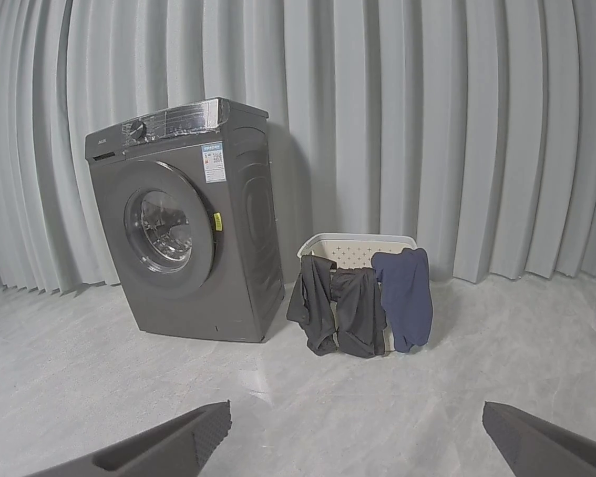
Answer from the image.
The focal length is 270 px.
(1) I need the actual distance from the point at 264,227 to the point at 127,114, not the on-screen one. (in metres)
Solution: roughly 1.024 metres
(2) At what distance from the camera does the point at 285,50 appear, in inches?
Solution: roughly 44.9 inches
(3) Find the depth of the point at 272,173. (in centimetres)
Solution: roughly 123.4 centimetres
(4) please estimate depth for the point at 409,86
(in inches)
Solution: roughly 39.7 inches
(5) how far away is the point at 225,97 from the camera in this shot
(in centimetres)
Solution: roughly 120.5 centimetres
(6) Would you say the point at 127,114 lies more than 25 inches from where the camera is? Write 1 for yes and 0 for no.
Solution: 1
